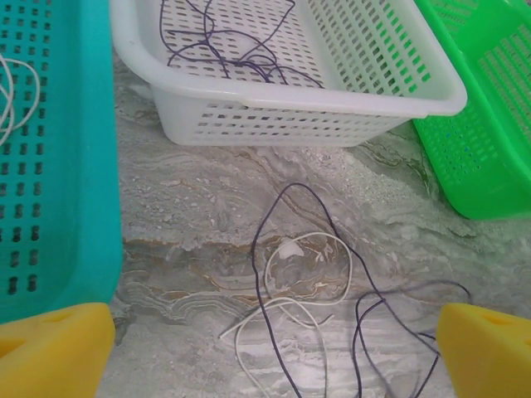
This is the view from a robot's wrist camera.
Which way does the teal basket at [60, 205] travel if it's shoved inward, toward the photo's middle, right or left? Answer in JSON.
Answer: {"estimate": "right"}
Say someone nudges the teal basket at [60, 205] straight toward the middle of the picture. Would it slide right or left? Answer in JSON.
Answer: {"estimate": "right"}
